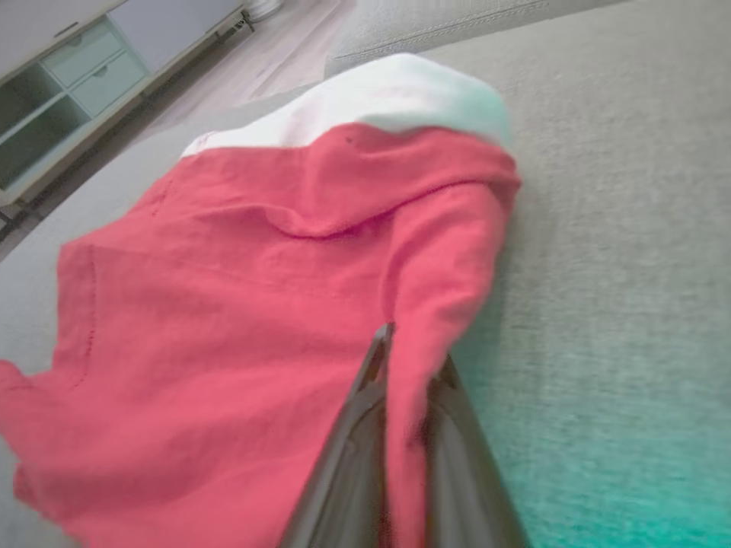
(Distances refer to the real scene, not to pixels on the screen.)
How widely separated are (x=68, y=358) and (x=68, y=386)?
13mm

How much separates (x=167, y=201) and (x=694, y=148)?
0.18 metres

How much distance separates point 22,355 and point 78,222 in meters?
0.15

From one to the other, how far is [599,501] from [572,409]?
0.02 meters

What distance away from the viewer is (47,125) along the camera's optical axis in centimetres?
185.7

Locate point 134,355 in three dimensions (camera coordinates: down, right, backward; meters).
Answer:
(0.025, -0.069, -0.117)

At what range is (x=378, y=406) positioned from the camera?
7.1 centimetres

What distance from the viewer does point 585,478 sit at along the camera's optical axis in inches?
2.81

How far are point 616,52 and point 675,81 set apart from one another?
0.04m

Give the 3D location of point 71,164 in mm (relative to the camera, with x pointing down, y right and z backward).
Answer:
(-532, -1428, -1970)

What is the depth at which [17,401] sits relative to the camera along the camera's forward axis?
11.1cm

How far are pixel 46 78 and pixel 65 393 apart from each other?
236.0 centimetres

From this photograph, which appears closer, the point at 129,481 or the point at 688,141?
the point at 129,481

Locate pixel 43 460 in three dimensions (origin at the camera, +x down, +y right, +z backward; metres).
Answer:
(0.048, -0.083, -0.098)

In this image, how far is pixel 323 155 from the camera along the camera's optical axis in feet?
0.37

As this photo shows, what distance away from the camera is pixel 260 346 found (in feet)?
0.35

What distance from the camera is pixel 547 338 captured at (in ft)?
0.30

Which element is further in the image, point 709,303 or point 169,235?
point 169,235

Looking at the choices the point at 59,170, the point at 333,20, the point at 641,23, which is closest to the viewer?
the point at 641,23

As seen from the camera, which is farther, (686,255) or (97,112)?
(97,112)

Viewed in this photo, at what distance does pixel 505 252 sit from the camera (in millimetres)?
116

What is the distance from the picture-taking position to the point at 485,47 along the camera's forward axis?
24.0cm

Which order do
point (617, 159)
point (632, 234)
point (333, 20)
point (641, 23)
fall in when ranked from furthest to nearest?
1. point (333, 20)
2. point (641, 23)
3. point (617, 159)
4. point (632, 234)
